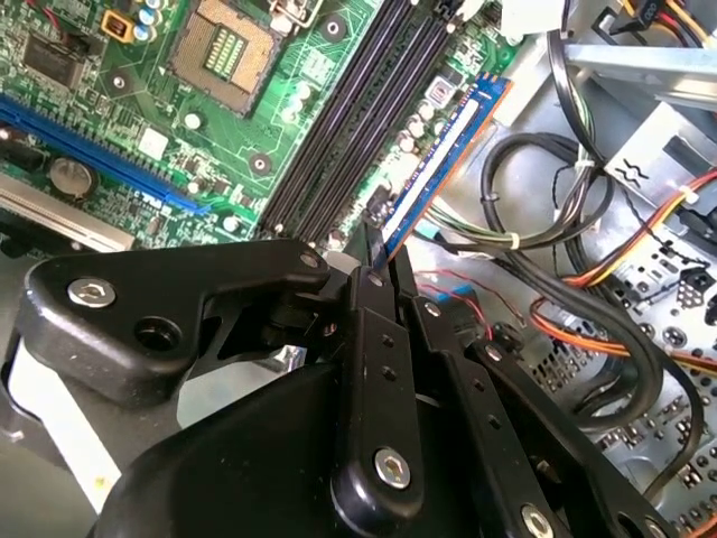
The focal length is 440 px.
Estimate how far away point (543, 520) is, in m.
0.065
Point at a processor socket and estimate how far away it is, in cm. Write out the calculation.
Position in the image: (227, 48)
Edge pixels: (184, 31), (266, 77)
Apparent size = sqrt((266 - 184)^2 + (77 - 31)^2) = 94 px
Physical size: about 4.1 cm
Distance = focal length * physical size / apparent size = 440 * 4.1 / 94 = 19.2 cm
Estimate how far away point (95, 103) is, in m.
0.216
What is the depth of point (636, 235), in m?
0.204
